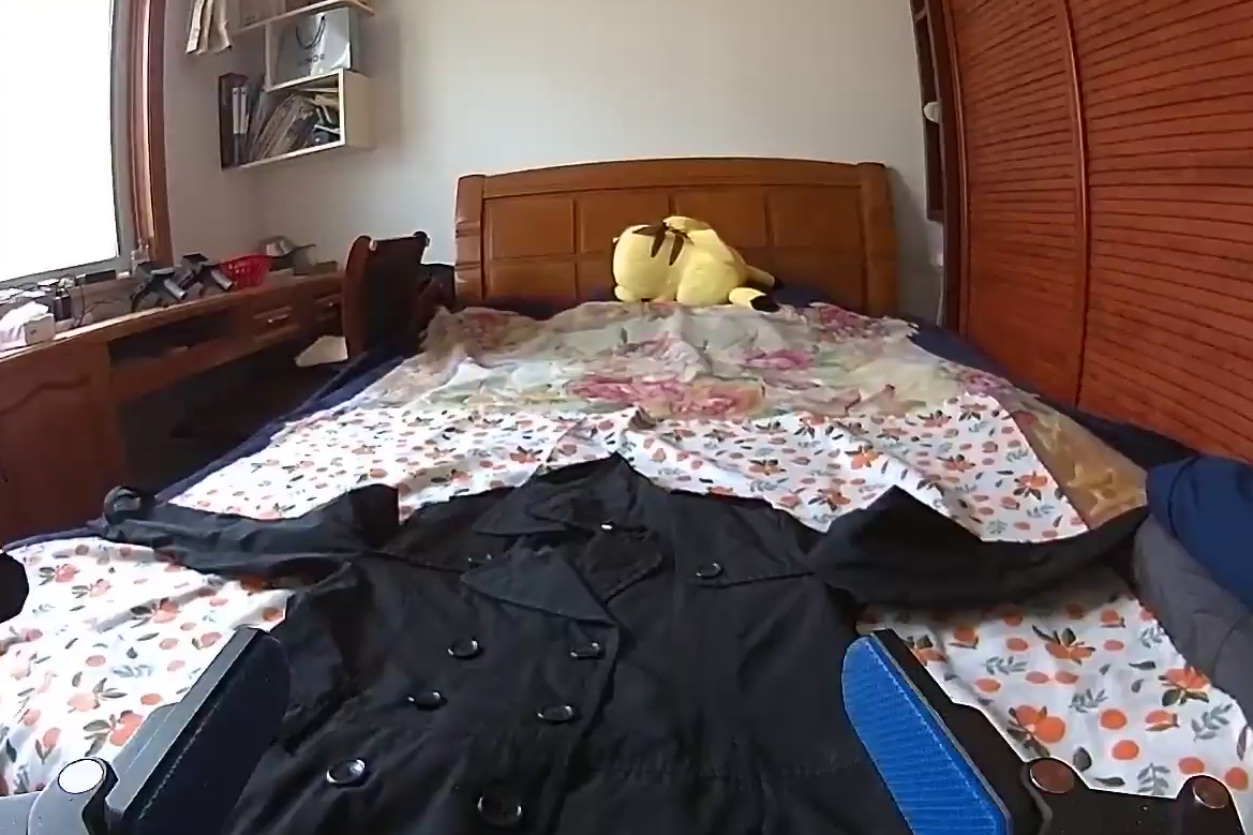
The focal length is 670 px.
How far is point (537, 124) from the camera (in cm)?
202.0
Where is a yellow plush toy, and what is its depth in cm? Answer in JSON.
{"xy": [674, 258], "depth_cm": 177.1}
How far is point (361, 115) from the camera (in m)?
2.007
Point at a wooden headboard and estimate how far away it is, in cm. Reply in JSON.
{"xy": [537, 235], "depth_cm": 204.0}
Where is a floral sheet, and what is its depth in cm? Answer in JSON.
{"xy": [686, 379], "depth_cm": 125.2}
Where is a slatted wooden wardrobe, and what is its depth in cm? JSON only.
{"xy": [1085, 75], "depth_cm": 76.4}
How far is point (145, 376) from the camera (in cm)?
129.8
